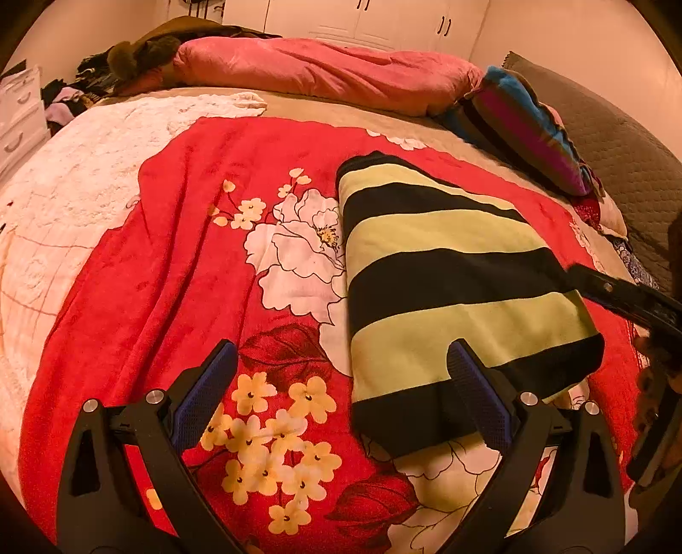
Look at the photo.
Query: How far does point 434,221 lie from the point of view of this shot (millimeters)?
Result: 180
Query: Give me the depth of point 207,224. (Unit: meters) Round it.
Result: 0.21
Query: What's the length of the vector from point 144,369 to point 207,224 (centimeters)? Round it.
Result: 14
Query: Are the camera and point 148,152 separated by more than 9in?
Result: Yes.
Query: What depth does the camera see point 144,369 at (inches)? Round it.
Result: 5
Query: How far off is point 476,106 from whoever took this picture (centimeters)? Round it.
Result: 55
